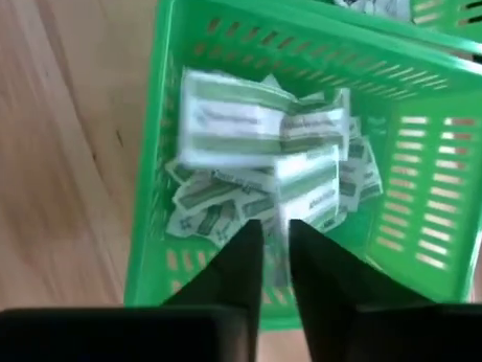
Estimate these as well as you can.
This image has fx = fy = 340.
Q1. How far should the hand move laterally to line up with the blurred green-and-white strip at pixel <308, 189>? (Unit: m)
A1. right 0.019 meters

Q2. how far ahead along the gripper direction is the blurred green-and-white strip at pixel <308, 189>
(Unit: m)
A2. 0.048 meters

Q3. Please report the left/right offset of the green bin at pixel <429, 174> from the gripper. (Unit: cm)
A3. right 8.6 centimeters

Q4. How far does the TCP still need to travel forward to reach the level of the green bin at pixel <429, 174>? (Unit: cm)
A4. 7.0 centimeters

